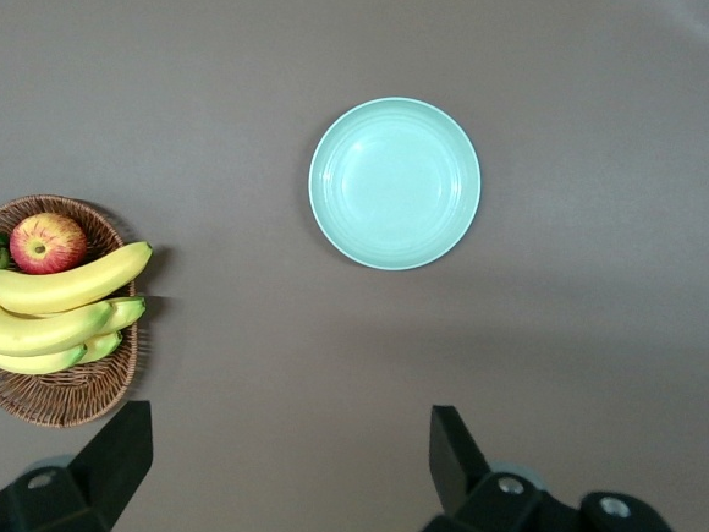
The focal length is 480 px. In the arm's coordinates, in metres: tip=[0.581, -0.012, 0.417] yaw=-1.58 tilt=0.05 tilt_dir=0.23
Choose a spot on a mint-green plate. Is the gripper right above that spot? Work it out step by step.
Mint-green plate: at (395, 173)
Spot straight below the gripper: (318, 290)
Offset right in the image: about 0.095 m
Offset up in the image: about 0.141 m
Image right, in the arm's axes = (cos(yaw), sin(yaw)) = (cos(-1.58), sin(-1.58)) = (-0.009, -1.000)
Image up, in the arm's axes = (-sin(yaw), cos(yaw)) = (1.000, -0.009)
Move = offset right * image right + offset up * image up = 0.095 * (-0.009, -1.000) + 0.141 * (1.000, -0.009) = (0.140, -0.096) m
New position = tip + move = (0.581, -0.012) + (0.140, -0.096) = (0.721, -0.108) m
Length of the move = sqrt(0.140^2 + (-0.096)^2) = 0.170 m
Lined up (within 0.02 m)? 0.170 >= 0.02, so no
